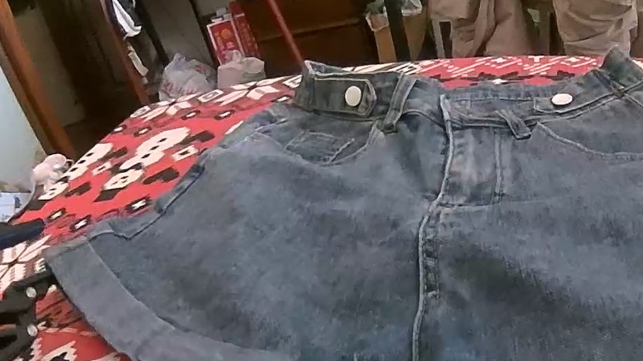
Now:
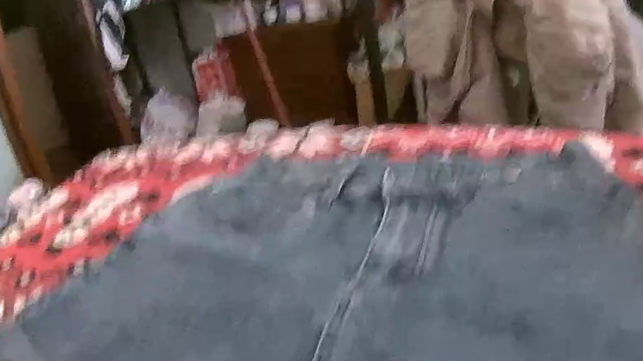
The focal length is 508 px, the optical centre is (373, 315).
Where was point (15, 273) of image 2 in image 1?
[68, 219]
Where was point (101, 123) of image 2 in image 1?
[118, 93]
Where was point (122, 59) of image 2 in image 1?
[135, 27]
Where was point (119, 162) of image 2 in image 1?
[160, 110]
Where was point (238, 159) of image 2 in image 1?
[288, 94]
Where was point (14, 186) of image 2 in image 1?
[36, 163]
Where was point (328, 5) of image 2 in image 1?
out of view
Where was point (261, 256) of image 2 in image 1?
[341, 169]
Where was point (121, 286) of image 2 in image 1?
[195, 210]
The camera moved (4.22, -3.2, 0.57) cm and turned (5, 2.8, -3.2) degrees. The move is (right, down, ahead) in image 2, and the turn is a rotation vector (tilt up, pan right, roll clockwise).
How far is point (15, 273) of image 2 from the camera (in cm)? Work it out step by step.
Match in image 1: (68, 219)
Lens distortion: too large to triangulate
Estimated depth ~ 42.1 cm
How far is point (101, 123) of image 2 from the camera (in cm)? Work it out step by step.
Match in image 1: (118, 93)
Lens distortion: too large to triangulate
Estimated depth ~ 220.1 cm
